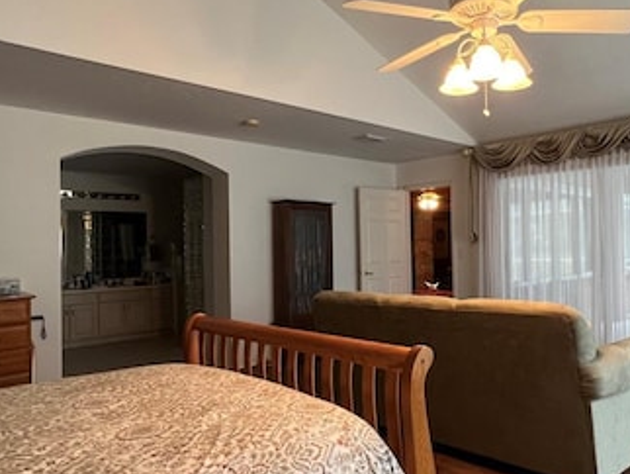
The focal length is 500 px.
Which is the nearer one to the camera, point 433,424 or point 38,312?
point 433,424

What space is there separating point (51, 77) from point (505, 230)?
4.31 meters

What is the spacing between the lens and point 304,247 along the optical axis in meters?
5.40

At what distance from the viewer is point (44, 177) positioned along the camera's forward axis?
424 cm

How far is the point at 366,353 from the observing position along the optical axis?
163 centimetres

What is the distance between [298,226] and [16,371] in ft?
8.75

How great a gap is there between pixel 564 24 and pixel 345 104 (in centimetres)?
246

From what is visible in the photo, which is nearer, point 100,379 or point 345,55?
point 100,379

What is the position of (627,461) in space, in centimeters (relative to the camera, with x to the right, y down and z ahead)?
(157, 113, 223)

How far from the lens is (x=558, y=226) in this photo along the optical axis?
4827mm

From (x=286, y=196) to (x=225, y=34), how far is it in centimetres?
216

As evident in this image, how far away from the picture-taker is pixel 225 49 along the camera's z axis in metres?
3.61

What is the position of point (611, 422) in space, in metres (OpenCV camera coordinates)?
(1.43, 0.89, 2.14)

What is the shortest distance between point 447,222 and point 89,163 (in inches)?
211

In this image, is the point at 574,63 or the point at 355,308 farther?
the point at 574,63

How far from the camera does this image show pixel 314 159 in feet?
18.9

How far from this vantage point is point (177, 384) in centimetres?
178

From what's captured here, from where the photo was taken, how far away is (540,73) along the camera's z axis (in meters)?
4.05

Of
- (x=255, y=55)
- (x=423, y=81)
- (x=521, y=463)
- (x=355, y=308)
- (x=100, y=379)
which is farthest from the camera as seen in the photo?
(x=423, y=81)

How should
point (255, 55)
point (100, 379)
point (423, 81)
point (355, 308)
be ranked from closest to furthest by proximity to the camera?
1. point (100, 379)
2. point (355, 308)
3. point (255, 55)
4. point (423, 81)

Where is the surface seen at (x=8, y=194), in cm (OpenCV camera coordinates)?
(-215, -30, 411)

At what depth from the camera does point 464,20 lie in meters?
1.90

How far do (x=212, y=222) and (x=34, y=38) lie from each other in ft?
8.88
